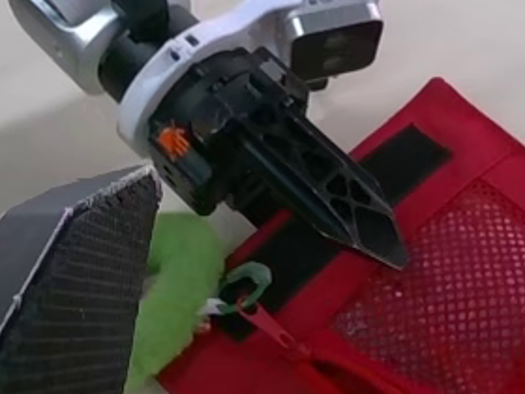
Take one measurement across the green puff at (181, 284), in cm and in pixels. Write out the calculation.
True span ≈ 6.0 cm
Opposite edges: (167, 362), (194, 214)
Apparent span = √((194 - 167)² + (362 - 214)²) = 150 px
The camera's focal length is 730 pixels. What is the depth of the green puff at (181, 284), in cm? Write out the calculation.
Distance = focal length · true span / apparent span = 730 · 6.0 / 150 = 29.2 cm
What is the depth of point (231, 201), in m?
0.289
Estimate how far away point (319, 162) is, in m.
0.277
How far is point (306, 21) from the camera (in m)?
0.299
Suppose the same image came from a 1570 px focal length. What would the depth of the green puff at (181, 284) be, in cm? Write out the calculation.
Distance = focal length · true span / apparent span = 1570 · 6.0 / 150 = 62.8 cm
